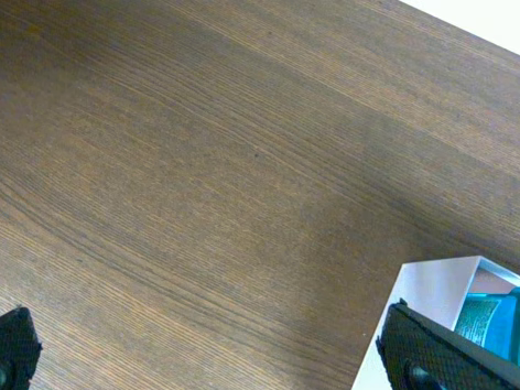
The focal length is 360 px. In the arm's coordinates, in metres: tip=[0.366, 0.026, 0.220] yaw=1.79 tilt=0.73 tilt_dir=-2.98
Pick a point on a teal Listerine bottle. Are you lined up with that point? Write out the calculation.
Teal Listerine bottle: pixel (511, 323)
Where the gripper would land if lowered vertically: (198, 307)
Error right in the picture ≈ 0.198 m
Error up in the picture ≈ -0.006 m
Picture right, in the arm's axes = (cos(yaw), sin(yaw)) = (cos(1.79), sin(1.79)) = (-0.217, 0.976)
Picture up, in the arm's axes = (-sin(yaw), cos(yaw)) = (-0.976, -0.217)
Move = error right * picture right + error up * picture up = 0.198 * (-0.217, 0.976) + (-0.006) * (-0.976, -0.217) = (-0.037, 0.195) m
Goal = tip + move = (0.366, 0.026) + (-0.037, 0.195) = (0.329, 0.221) m
Length of the move = sqrt((-0.037)^2 + 0.195^2) = 0.198 m
Lined up (within 0.02 m)? 0.198 >= 0.02, so no
